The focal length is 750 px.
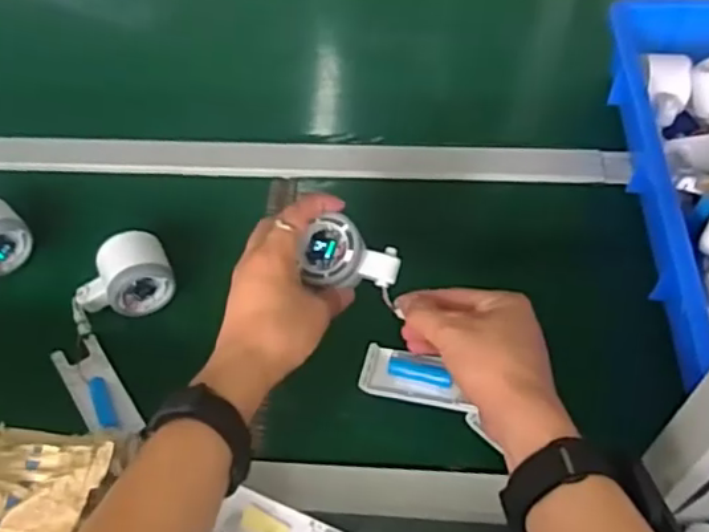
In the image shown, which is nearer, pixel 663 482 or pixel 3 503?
pixel 3 503

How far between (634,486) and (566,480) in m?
0.06

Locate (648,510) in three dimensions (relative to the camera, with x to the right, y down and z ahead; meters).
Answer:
(0.165, 0.138, 0.426)

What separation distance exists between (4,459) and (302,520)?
8.19 inches

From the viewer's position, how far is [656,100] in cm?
75.2

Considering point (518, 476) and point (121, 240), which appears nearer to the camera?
point (518, 476)

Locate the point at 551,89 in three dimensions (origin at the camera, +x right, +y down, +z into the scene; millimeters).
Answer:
(273, -244, 1079)

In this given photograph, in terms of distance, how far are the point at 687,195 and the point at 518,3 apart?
44.7 centimetres

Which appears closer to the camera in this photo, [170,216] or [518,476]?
[518,476]

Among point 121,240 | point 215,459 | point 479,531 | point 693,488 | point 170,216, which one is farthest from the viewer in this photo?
point 170,216

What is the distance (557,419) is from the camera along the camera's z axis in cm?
43.9

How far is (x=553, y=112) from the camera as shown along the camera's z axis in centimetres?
109.3

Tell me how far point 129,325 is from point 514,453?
0.41 m

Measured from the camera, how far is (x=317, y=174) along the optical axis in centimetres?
79.1

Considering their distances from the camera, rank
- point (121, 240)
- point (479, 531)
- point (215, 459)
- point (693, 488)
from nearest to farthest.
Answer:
point (215, 459)
point (693, 488)
point (479, 531)
point (121, 240)

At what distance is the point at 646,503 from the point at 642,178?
344 millimetres

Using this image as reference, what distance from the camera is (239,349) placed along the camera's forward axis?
0.46 meters

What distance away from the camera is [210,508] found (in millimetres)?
405

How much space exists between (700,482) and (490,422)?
125mm

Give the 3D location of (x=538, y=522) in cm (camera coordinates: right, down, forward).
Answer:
(10.0, 14.1, 41.1)

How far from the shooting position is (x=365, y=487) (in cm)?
55.0

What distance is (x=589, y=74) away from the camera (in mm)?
1084

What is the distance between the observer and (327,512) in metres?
0.53
